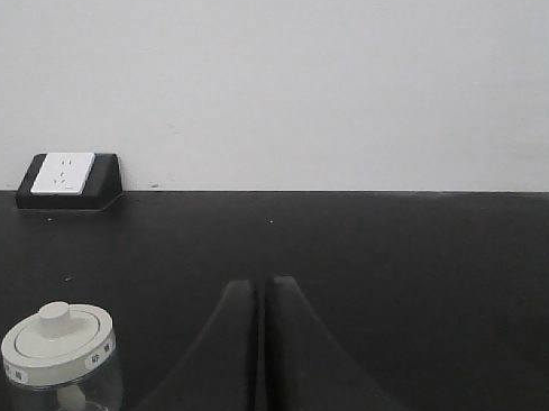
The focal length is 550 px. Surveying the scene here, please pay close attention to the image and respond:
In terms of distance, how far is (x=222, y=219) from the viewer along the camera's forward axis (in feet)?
2.684

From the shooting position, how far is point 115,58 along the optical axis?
876mm

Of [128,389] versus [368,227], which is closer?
[128,389]

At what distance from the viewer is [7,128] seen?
0.955 m

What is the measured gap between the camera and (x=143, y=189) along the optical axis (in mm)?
961

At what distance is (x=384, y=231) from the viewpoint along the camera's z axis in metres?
0.756

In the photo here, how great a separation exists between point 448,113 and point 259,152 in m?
0.294

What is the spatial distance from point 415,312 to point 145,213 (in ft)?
1.482

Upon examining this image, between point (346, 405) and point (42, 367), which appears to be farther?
point (42, 367)

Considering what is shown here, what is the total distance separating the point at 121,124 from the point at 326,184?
1.160 ft

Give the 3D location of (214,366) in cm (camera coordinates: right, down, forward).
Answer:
(-0.9, 2.5, 8.7)

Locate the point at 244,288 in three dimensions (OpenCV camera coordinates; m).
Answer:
(-0.006, 0.017, 0.116)

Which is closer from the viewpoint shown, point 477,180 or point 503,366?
point 503,366

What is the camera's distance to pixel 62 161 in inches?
36.51

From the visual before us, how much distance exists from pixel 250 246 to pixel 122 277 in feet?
0.544

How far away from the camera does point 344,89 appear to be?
84.3 centimetres

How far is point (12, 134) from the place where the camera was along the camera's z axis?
0.957 m

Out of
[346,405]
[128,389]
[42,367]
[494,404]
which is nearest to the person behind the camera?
[346,405]

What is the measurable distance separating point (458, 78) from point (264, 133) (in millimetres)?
300

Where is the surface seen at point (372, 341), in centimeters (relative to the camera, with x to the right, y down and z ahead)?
(9.2, 12.8, 53.5)

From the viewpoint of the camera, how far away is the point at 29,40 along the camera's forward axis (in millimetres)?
885

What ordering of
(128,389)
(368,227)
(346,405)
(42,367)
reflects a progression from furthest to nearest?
(368,227) > (128,389) > (42,367) > (346,405)

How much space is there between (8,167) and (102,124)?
20.7 centimetres
